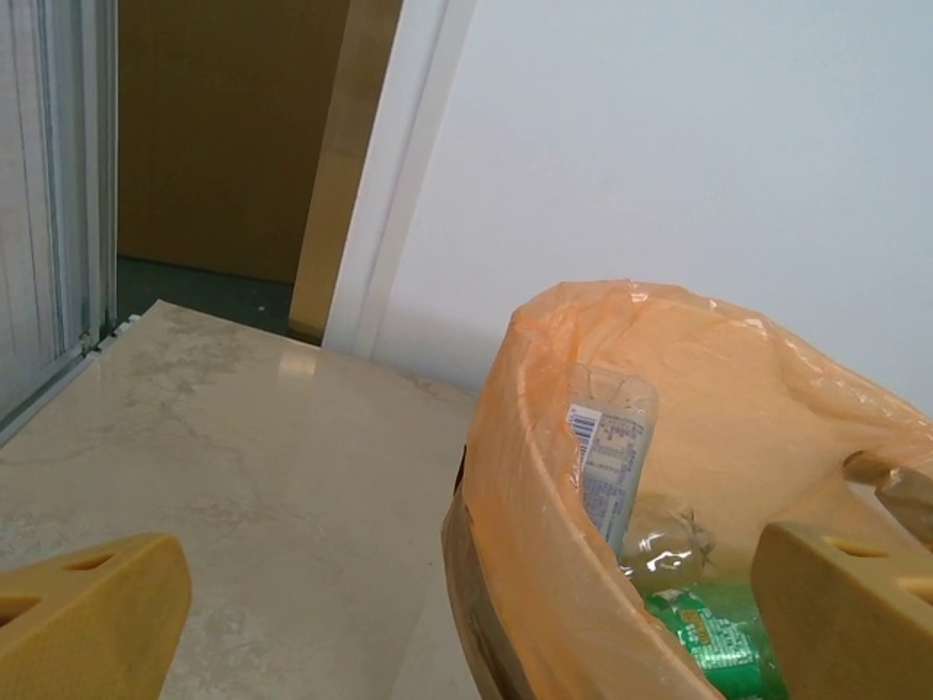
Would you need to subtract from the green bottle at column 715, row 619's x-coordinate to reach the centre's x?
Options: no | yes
yes
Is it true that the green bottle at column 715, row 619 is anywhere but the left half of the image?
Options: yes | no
yes
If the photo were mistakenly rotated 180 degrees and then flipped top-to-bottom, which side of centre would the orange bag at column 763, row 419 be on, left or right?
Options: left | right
left
